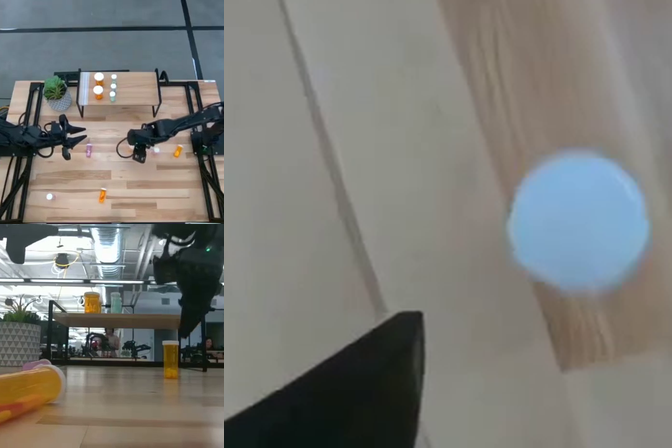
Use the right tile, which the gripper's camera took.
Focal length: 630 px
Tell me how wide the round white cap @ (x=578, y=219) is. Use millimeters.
I'd put it at 26 mm.
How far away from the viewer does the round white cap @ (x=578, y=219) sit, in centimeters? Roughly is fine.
Around 12 cm.
